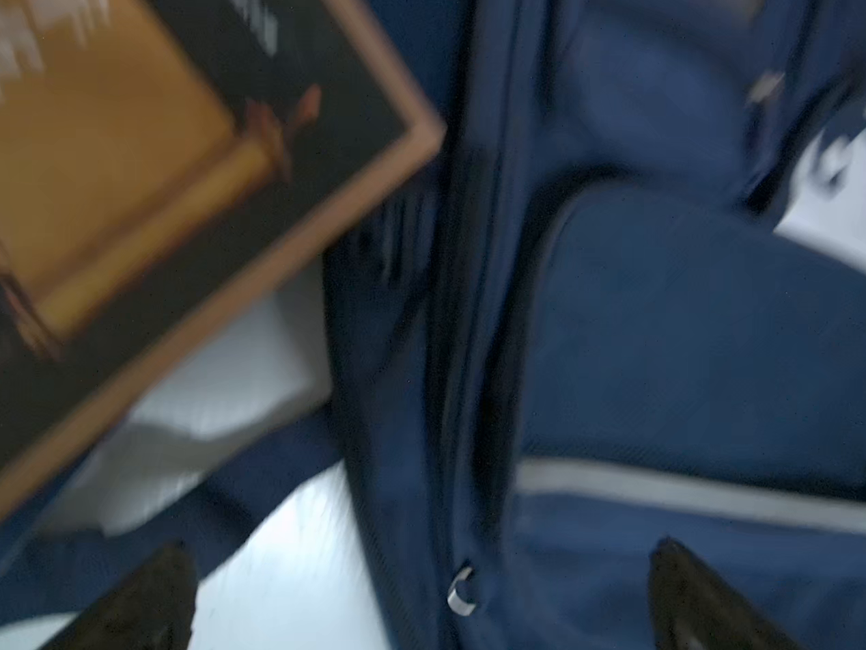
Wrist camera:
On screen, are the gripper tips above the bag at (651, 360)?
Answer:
no
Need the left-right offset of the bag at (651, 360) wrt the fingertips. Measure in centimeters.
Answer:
right 9.1
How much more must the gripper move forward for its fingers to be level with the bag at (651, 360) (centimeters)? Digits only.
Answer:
8.9
